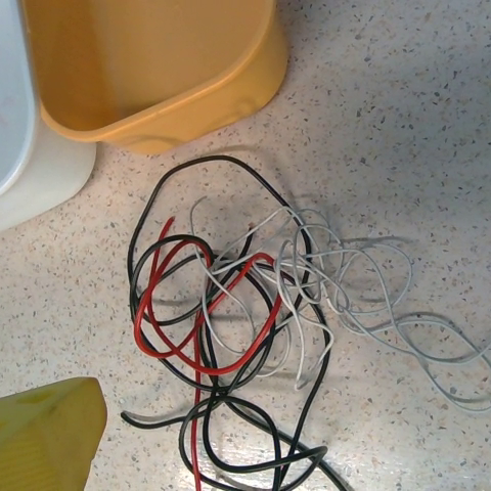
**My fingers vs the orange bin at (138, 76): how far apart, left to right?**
Left 0.122 m.

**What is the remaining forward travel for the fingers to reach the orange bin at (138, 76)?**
0.260 m.

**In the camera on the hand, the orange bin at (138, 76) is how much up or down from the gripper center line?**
Up 0.057 m.

